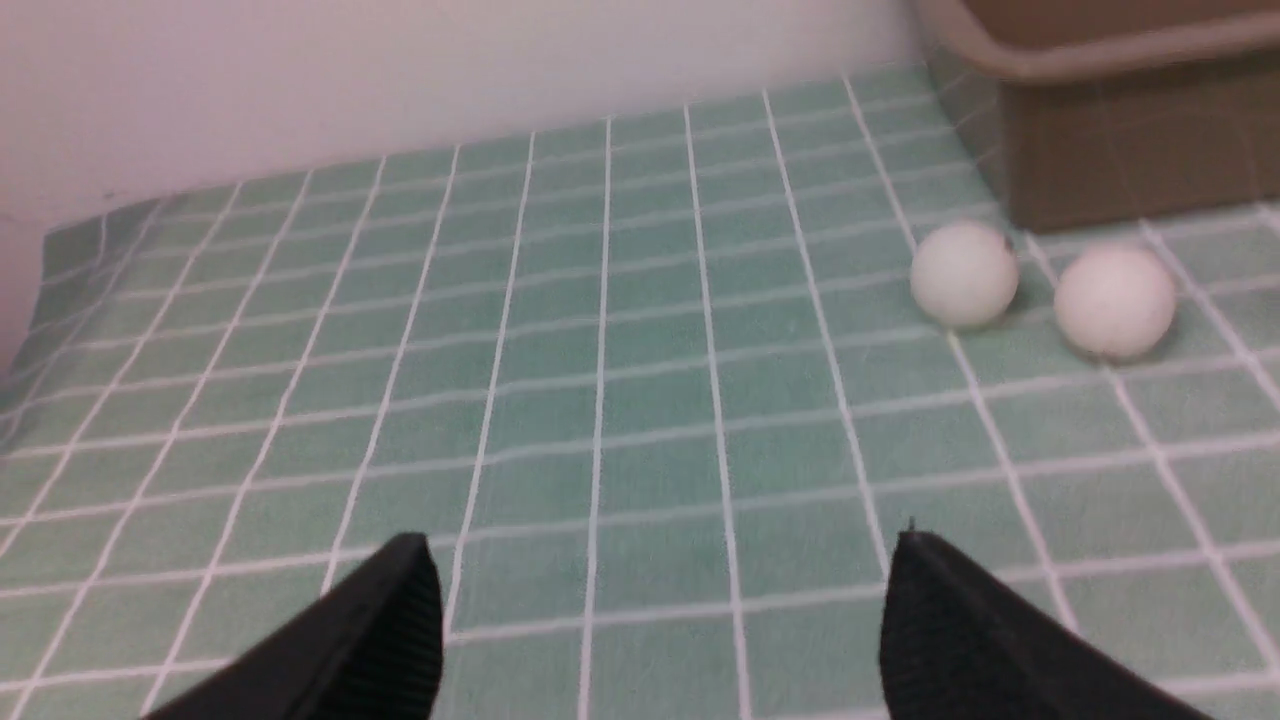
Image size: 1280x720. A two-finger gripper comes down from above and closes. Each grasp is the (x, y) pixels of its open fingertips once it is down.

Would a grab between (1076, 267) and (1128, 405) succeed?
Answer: No

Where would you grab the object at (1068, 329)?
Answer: [[1020, 344], [1187, 310]]

